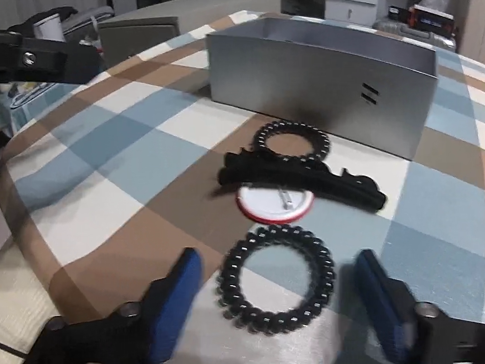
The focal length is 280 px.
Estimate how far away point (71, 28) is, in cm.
110.8
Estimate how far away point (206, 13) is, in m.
0.477
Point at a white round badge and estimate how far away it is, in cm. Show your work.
Location: (274, 205)
Opposite edges: (236, 203), (309, 209)
Size in pixels = √((309 − 236)² + (209 − 203)²) = 73 px
True size ≈ 3.9 cm
Distance from the camera = focal length × true size / size in pixels = 280 × 3.9 / 73 = 15.0 cm
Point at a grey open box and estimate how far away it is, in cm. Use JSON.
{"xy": [320, 90], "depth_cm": 18.7}
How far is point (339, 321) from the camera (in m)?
0.104
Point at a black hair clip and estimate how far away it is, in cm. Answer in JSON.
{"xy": [301, 180], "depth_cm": 14.8}
